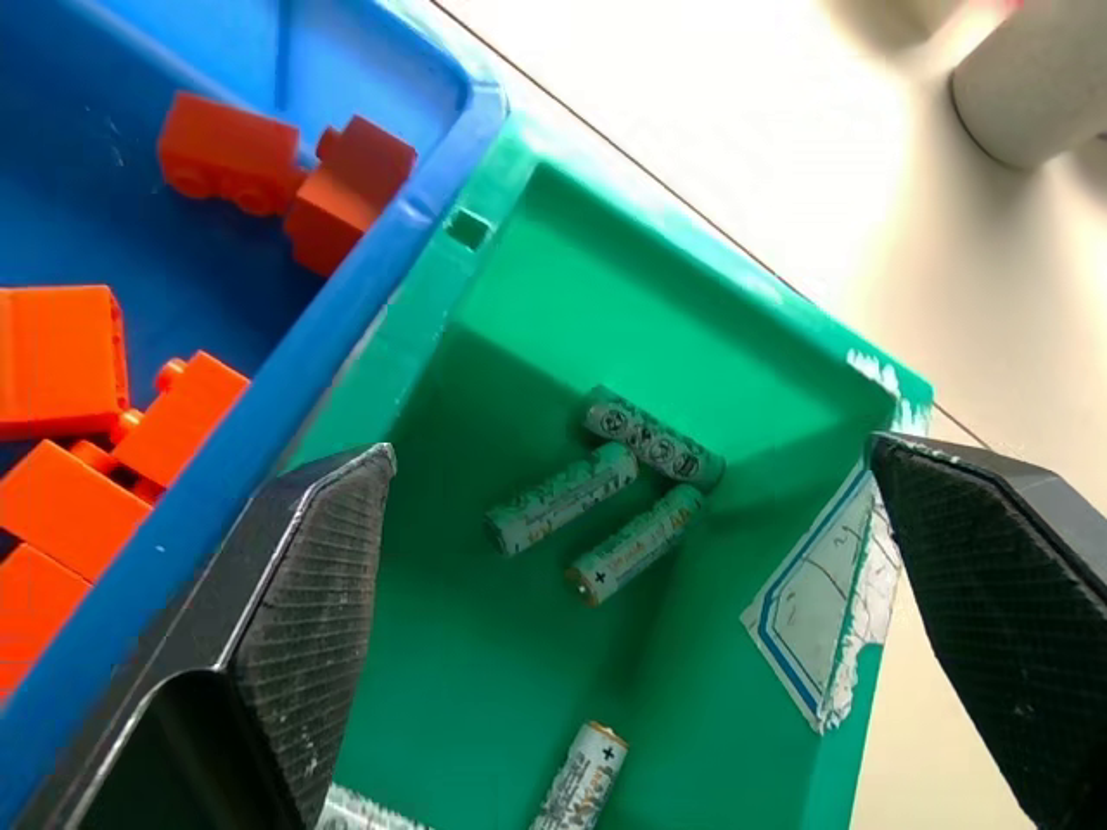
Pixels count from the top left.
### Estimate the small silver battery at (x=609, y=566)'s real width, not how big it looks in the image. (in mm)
13 millimetres.

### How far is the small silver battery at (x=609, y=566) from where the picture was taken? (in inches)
8.0 inches.

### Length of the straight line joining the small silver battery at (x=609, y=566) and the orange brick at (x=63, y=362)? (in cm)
15.0 centimetres.

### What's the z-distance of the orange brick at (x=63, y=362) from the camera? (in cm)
15.2 centimetres.

